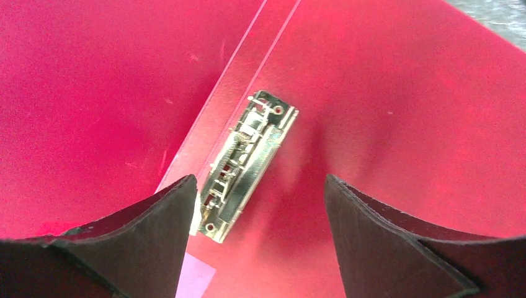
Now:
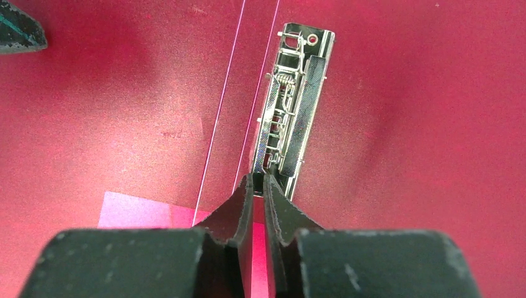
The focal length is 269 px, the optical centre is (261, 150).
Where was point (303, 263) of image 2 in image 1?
on the gripper
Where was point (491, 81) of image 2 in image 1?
out of view
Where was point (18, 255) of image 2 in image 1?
hidden
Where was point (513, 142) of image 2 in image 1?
out of view
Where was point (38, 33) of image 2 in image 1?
moved
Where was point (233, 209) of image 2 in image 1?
on the gripper
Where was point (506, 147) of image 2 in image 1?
out of view
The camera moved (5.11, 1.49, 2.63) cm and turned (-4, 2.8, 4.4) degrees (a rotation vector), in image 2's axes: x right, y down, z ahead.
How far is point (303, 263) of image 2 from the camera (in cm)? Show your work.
Same point in image 1: it moves with the camera, so can't triangulate
Depth by eye ≈ 3.2 cm
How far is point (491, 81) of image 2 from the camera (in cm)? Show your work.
Same point in image 1: out of view, so can't triangulate
Depth by eye ≈ 16.0 cm
